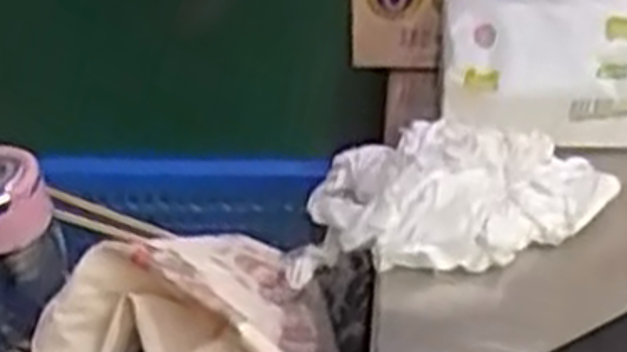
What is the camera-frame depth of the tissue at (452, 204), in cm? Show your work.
Edge pixels: (307, 209), (620, 183)
Real span across the line of sight ≈ 16.8 cm
Span in pixels = √((620 - 307)² + (209 - 183)²) = 314 px
Focal length ≈ 1210 px
Depth = focal length × real span / span in pixels = 1210 × 16.8 / 314 = 64.7 cm
